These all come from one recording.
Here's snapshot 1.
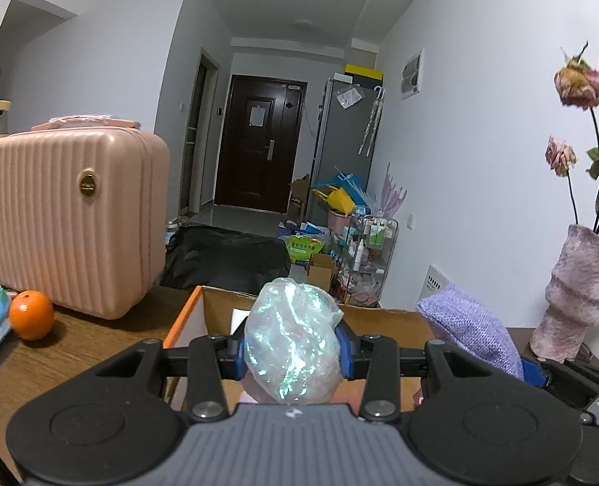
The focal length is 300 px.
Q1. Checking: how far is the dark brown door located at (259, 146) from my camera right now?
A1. approx. 14.6 feet

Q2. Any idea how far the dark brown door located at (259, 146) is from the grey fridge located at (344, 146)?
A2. approx. 6.8 feet

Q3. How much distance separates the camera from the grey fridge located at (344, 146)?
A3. approx. 9.1 feet

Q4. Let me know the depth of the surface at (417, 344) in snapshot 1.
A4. approx. 1.2 feet

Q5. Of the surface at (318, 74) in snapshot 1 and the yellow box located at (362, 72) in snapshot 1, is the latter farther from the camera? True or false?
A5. false

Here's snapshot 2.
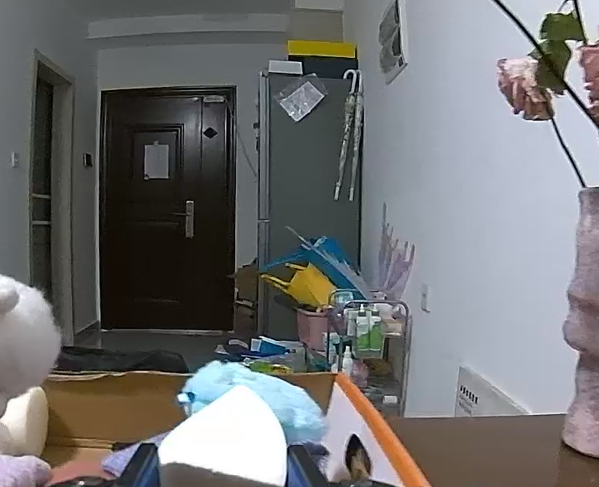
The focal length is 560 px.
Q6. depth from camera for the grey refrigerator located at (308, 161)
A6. approx. 10.0 feet

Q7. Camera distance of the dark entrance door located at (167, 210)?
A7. approx. 15.6 feet

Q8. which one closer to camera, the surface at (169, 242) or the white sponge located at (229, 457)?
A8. the white sponge located at (229, 457)

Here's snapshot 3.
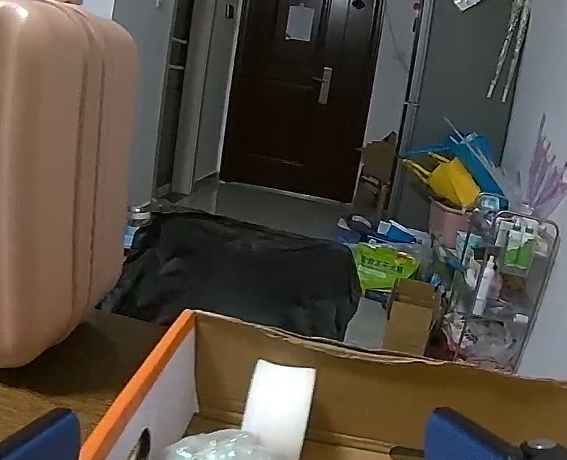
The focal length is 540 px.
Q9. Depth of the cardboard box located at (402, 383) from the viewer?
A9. approx. 1.0 feet

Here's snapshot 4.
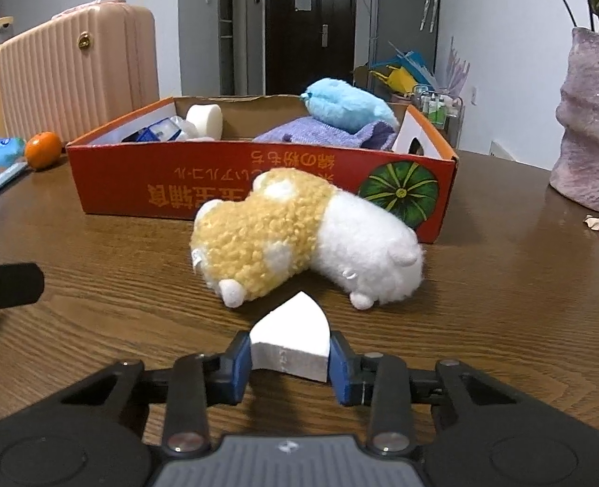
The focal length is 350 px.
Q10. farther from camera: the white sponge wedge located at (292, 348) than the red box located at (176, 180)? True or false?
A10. false

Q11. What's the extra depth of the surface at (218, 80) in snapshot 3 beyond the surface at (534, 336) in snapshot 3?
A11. approx. 8.4 feet

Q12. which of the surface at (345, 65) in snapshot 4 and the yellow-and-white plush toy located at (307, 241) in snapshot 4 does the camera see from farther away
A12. the surface at (345, 65) in snapshot 4

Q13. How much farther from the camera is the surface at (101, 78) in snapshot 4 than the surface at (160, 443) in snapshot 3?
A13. 0.5 feet

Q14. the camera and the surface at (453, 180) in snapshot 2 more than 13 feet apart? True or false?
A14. false

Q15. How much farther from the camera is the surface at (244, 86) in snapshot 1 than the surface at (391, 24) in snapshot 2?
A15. 6.3 feet

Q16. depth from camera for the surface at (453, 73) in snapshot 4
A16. approx. 6.2 feet

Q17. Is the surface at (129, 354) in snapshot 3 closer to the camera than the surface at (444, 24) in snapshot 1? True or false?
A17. true

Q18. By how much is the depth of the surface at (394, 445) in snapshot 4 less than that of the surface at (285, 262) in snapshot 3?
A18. 3.4 feet

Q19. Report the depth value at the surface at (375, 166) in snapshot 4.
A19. approx. 0.8 feet

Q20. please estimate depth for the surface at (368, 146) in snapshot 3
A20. approx. 14.3 feet

